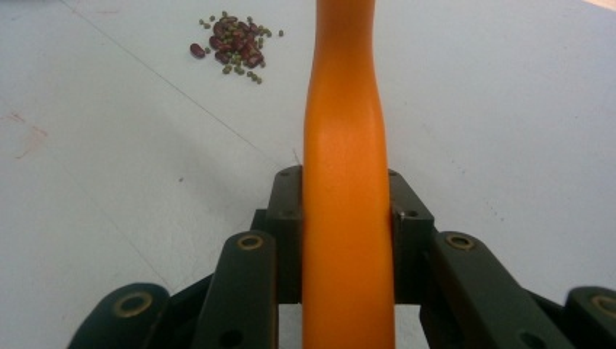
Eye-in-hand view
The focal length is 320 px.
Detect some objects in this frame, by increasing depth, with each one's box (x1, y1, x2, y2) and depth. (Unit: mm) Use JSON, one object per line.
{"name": "dark red bean", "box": [246, 55, 263, 68], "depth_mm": 249}
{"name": "dark red bean", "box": [190, 44, 206, 58], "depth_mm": 255}
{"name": "dark red bean", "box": [232, 38, 246, 51], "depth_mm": 256}

